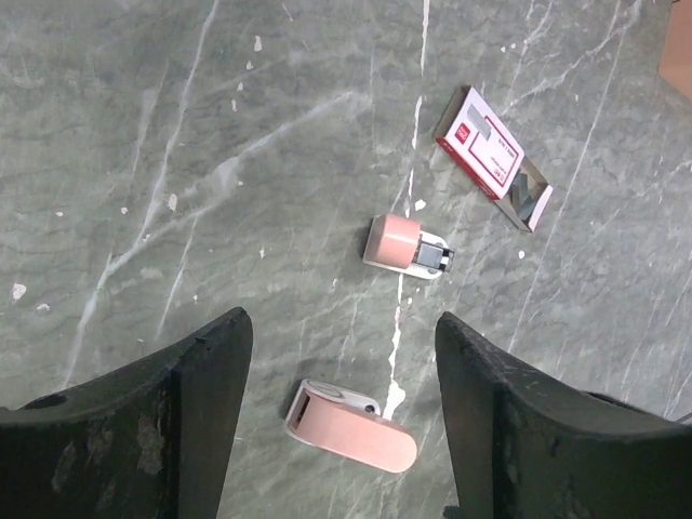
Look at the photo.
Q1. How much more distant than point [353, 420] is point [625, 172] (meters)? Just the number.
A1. 0.180

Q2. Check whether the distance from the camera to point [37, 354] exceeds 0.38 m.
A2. No.

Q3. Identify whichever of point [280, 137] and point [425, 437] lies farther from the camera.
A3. point [425, 437]

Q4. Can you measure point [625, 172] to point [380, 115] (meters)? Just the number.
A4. 0.283

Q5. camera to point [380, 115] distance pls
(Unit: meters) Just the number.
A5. 0.260

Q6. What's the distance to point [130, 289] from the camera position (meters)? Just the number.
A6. 0.204

